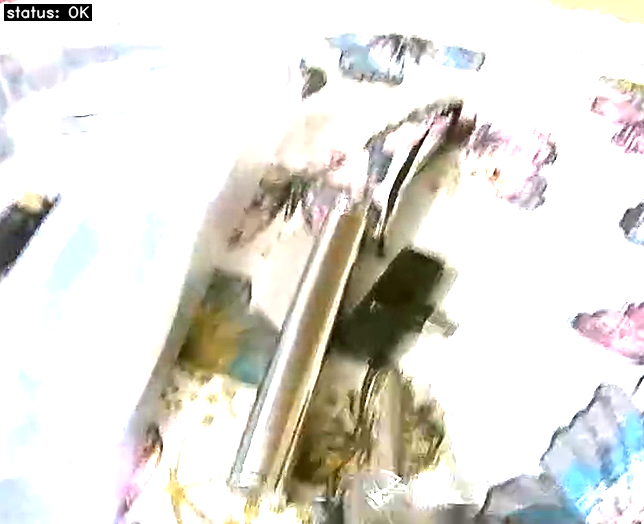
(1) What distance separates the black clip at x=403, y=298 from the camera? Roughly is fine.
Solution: 7 inches.
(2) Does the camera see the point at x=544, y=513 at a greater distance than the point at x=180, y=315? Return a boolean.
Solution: False
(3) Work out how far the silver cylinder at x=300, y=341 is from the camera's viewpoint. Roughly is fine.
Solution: 6 inches.
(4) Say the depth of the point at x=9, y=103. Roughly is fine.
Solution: 10 inches.
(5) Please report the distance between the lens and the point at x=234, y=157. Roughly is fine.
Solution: 8 inches.
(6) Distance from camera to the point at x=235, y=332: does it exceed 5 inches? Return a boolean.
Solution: True
